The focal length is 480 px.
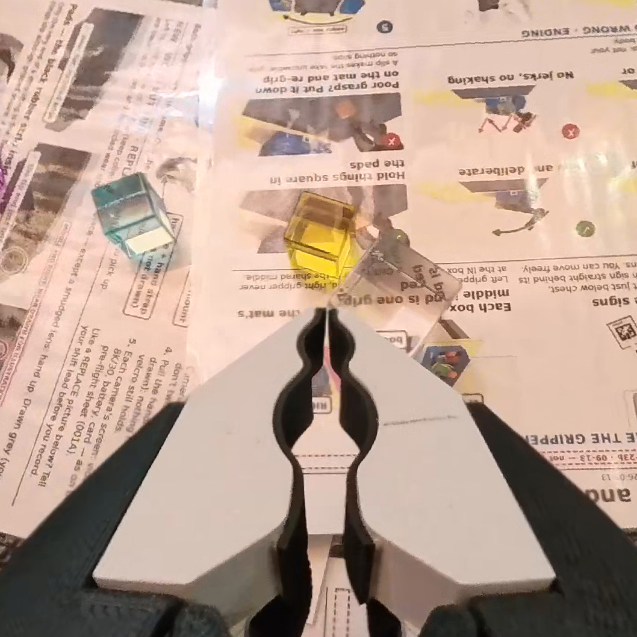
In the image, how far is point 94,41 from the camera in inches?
11.04

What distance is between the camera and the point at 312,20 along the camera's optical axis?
275 mm

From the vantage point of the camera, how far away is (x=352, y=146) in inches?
9.84

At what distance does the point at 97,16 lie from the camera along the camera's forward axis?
28.5 centimetres

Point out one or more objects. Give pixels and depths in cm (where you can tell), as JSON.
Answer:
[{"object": "clear cube", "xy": [401, 288]}, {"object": "yellow cube", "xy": [323, 234], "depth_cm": 21.3}, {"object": "cyan cube", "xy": [132, 215], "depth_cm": 21.7}]

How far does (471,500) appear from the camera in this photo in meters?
0.073

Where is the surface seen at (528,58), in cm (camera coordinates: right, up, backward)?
(10.8, 13.1, -25.8)

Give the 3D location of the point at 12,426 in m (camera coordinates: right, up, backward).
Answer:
(-0.137, -0.050, -0.218)

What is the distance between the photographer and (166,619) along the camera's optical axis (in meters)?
0.058

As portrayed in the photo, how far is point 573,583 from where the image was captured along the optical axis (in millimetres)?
61

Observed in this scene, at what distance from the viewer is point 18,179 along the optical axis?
0.844ft
